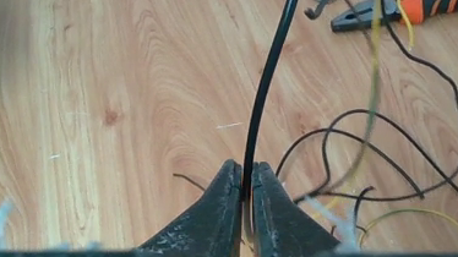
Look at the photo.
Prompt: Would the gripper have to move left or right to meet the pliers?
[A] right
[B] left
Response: [A] right

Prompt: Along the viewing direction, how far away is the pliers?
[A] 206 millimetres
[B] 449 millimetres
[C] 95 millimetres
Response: [B] 449 millimetres

